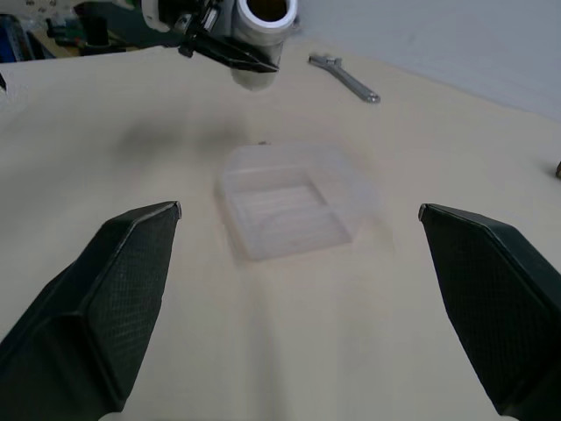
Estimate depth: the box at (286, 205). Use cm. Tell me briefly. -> The box at (286, 205) sits about 33.3 centimeters away.
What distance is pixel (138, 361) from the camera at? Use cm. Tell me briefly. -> It's 7.1 centimeters away.
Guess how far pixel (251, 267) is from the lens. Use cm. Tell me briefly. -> It's about 26.9 centimeters away.
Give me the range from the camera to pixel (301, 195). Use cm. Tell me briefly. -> 34.8 centimeters.
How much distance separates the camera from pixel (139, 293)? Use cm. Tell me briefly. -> That's 7.3 centimeters.
